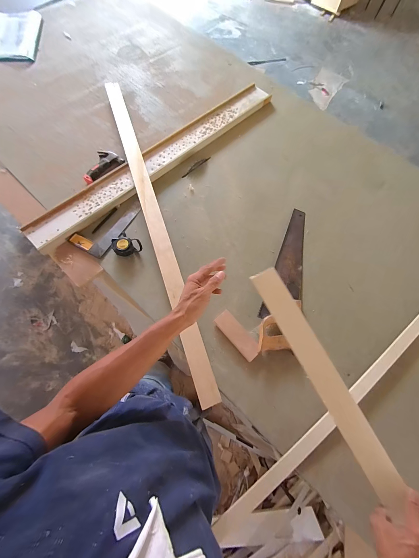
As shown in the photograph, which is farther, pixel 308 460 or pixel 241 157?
pixel 241 157

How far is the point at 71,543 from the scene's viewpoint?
176mm

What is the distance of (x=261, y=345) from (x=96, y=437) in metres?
0.436

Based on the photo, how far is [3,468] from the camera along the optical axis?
215 mm

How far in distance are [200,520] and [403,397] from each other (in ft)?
2.070

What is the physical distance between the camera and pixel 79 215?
2.481 ft

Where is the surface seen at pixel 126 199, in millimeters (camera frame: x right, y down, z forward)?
(-293, -280, 804)

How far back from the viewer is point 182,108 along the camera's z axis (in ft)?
3.232

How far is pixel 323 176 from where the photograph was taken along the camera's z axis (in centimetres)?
89.8

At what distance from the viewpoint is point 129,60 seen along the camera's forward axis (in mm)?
1051

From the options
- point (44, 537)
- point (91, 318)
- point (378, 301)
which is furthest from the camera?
point (91, 318)

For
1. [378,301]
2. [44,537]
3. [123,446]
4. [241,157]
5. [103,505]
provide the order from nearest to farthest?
[44,537] < [103,505] < [123,446] < [378,301] < [241,157]

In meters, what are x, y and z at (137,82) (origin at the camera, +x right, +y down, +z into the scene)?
(-0.317, -0.870, 1.009)

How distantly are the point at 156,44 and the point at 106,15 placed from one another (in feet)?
0.951

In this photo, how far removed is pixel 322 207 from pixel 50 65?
129.0 centimetres

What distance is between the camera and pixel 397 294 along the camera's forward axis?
2.387 feet

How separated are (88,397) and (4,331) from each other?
4.758 feet

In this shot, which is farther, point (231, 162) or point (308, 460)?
point (231, 162)

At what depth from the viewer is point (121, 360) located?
1.278ft

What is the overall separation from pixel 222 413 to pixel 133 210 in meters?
1.106

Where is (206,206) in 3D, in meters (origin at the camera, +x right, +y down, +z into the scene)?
(-0.011, -0.262, 0.823)

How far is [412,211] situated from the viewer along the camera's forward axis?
2.824ft

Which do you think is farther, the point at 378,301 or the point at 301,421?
the point at 378,301
